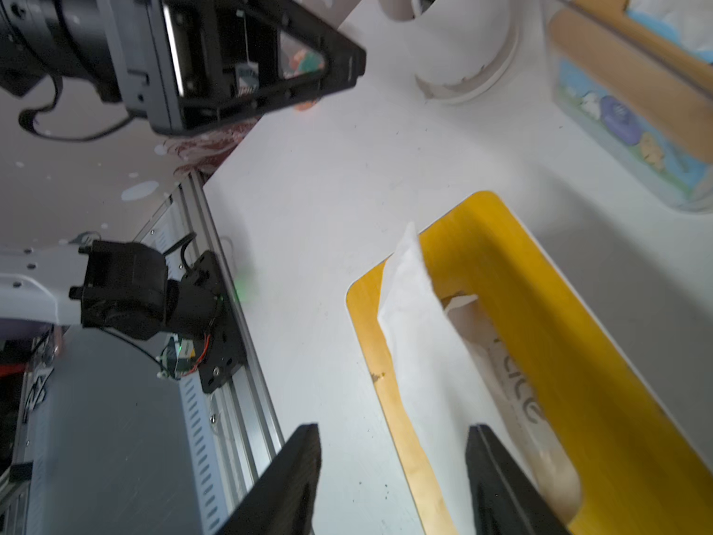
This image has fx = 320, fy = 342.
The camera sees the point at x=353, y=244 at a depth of 37.2cm.
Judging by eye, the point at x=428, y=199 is 33.3cm from the camera.
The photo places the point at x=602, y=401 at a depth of 13.6cm.
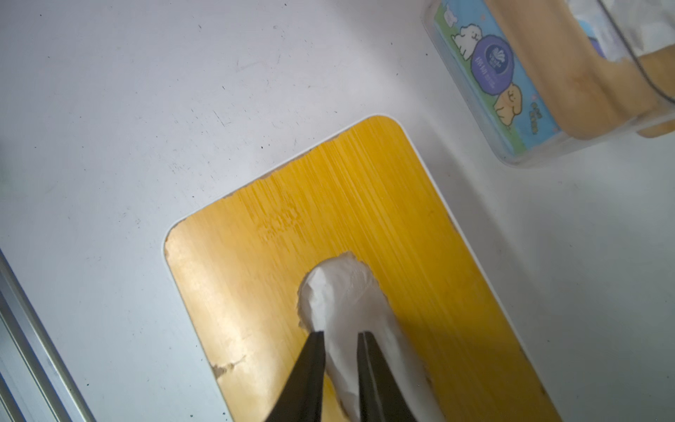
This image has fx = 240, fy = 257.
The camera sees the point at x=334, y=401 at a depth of 10.3cm.
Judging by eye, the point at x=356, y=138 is 11.5cm from the camera.
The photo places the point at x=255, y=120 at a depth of 21.5cm.
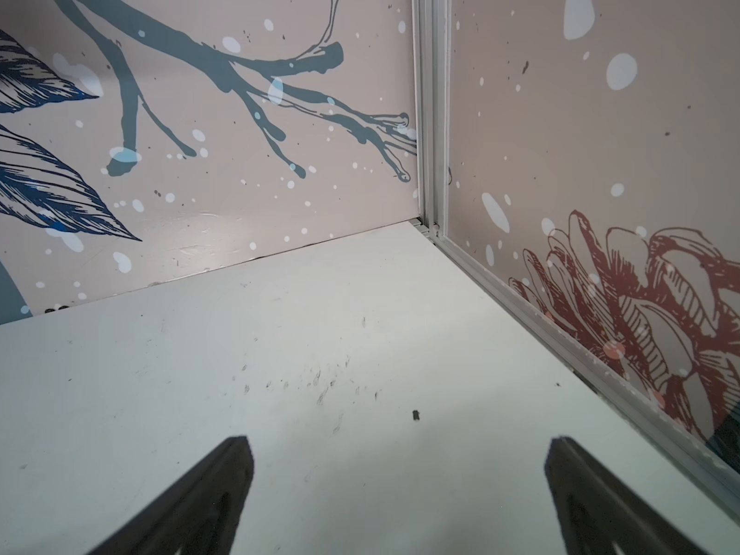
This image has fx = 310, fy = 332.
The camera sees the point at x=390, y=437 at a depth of 22.3cm.
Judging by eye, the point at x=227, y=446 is 9.1cm from the camera.
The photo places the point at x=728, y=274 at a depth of 18.9cm.
